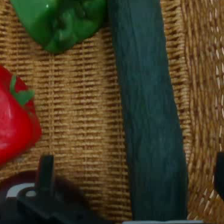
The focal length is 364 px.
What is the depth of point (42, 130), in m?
0.305
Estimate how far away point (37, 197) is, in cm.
13.2
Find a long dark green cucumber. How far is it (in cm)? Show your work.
Pixel: (149, 118)
Endpoints: (121, 102), (173, 96)
Apparent span = sqrt((173 - 121)^2 + (102 - 96)^2) = 52 px
Physical span ≈ 3.3 cm
Depth = focal length * physical span / apparent span = 364 * 3.3 / 52 = 23.1 cm
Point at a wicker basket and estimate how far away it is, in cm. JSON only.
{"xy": [218, 69], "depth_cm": 25.8}
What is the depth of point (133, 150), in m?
0.220
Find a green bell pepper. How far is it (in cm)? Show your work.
Pixel: (56, 6)
Endpoints: (17, 16), (104, 16)
Apparent span = 104 - 17 = 87 px
Physical span ≈ 6.9 cm
Depth = focal length * physical span / apparent span = 364 * 6.9 / 87 = 28.9 cm
